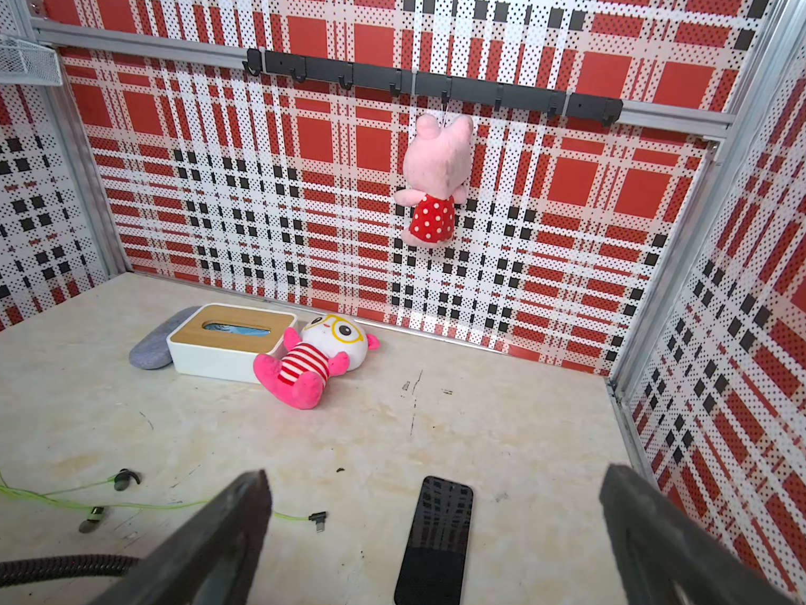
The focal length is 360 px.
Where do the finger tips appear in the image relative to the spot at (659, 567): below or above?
Above.
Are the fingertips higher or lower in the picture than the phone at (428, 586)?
Higher.
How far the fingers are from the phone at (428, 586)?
37.7 centimeters.
